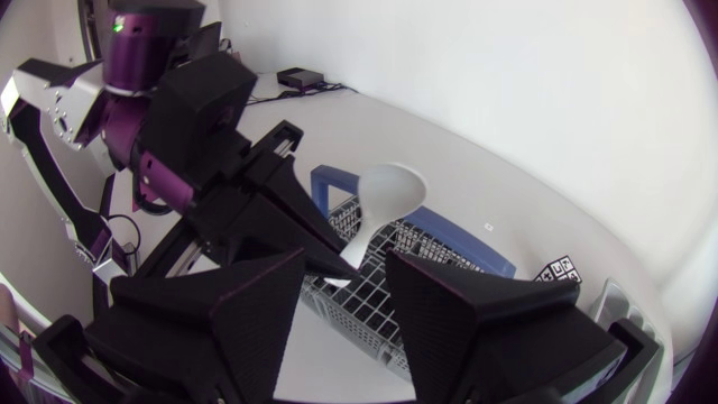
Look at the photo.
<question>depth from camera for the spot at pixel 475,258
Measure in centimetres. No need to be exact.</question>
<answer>16 centimetres</answer>
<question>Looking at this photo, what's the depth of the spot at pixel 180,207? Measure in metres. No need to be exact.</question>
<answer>0.12 metres</answer>
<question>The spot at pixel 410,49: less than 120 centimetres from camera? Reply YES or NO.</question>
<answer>YES</answer>
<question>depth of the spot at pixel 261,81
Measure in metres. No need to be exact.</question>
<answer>1.21 metres</answer>
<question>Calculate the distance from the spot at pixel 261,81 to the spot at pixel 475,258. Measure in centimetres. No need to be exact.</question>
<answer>133 centimetres</answer>
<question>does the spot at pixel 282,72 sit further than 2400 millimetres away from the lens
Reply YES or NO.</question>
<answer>NO</answer>
